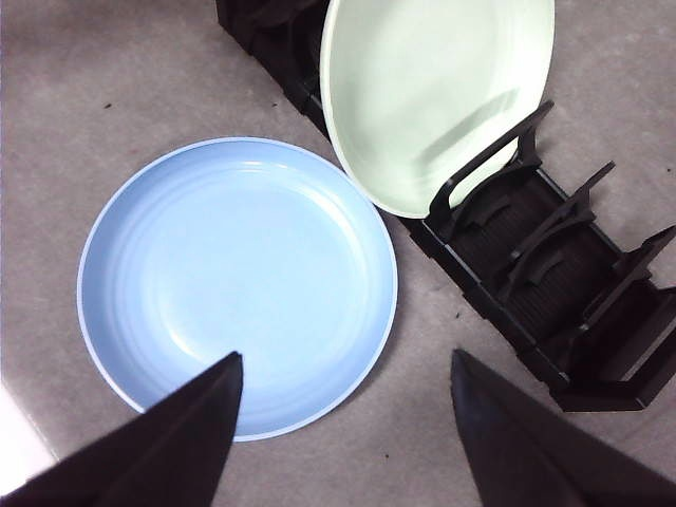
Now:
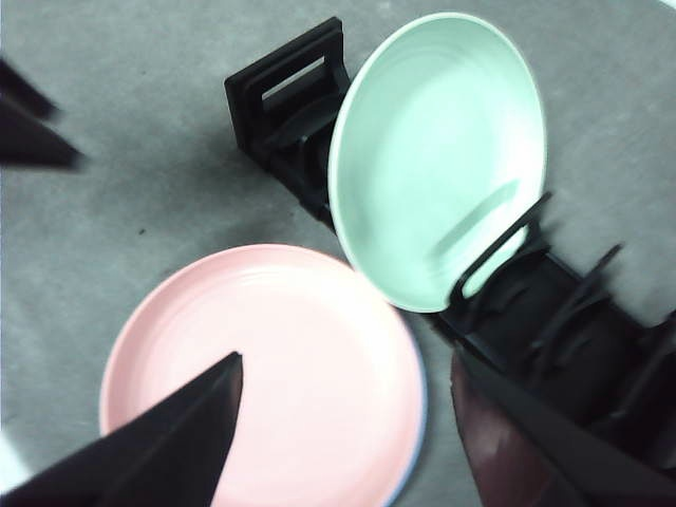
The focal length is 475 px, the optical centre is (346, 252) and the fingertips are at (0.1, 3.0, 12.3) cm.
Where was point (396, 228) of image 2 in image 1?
[386, 127]
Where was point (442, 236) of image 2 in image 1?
[431, 141]
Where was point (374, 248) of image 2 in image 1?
[362, 147]
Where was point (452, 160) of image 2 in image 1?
[452, 58]
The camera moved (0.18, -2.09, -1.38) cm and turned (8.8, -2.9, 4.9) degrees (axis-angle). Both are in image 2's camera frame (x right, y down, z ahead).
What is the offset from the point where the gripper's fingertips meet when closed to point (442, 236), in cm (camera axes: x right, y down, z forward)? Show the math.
Same point in image 1: (431, 141)
Lens distortion: small
With the camera's turn undone = (431, 141) rotated by (-8.8, 2.9, -4.9) degrees = (447, 207)
Disparity in y = 207 - 236 = -29 px
Pixels from centre = 207 - 252 = -45 px
Depth = (focal length × move down - pixels from centre × move ahead) / disparity = (475 × (-2.09) - (-45) × (-1.38)) / (-29) = (-992.75 - 62.1) / (-29) = -1054.85 / (-29) = 36.4 cm
Right of the camera = (x - centre x) × depth / focal length = (442 - 346) × 36.4 / 475 = 7.4 cm
Down from the camera = (y - centre y) × depth / focal length = (236 - 252) × 36.4 / 475 = -1.2 cm
From the fingertips = (right, down, depth) - fingertips = (7.4, -1.2, 36.4) - (0.1, 3.0, 12.3) = (7.3, -4.2, 24.1) cm
If I closed now, would that point be between the fingertips? no
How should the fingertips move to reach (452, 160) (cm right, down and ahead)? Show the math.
Same point in image 1: (452, 58)
Lens distortion: small
With the camera's turn undone = (452, 58) rotated by (-8.8, 2.9, -4.9) degrees = (458, 128)
Disparity in y = 128 - 160 = -32 px
Pixels from centre = 128 - 252 = -124 px
Depth = (focal length × move down - pixels from centre × move ahead) / disparity = (475 × (-2.09) - (-124) × (-1.38)) / (-32) = (-992.75 - 171.12) / (-32) = -1163.87 / (-32) = 36.4 cm
Right of the camera = (x - centre x) × depth / focal length = (452 - 346) × 36.4 / 475 = 8.1 cm
Down from the camera = (y - centre y) × depth / focal length = (160 - 252) × 36.4 / 475 = -7.1 cm
From the fingertips = (right, down, depth) - fingertips = (8.1, -7.1, 36.4) - (0.1, 3.0, 12.3) = (8.0, -10.1, 24.1) cm
If I closed now, would that point be between the fingertips? no
